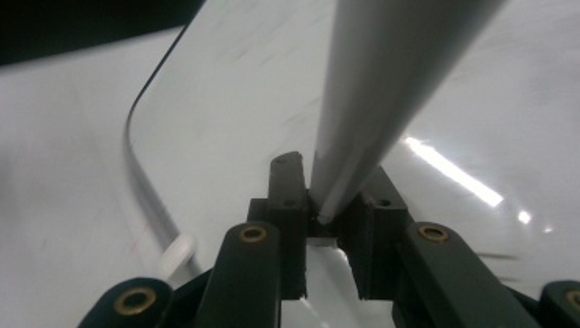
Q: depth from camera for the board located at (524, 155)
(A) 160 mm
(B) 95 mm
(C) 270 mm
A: (B)
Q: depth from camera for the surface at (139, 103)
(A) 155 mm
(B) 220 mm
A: (B)
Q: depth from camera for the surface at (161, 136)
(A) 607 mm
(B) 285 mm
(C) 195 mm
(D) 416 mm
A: (C)
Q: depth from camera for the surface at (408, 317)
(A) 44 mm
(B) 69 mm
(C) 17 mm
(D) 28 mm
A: (B)
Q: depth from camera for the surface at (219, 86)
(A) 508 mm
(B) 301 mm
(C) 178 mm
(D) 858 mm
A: (C)
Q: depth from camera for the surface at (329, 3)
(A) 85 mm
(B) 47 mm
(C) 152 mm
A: (C)
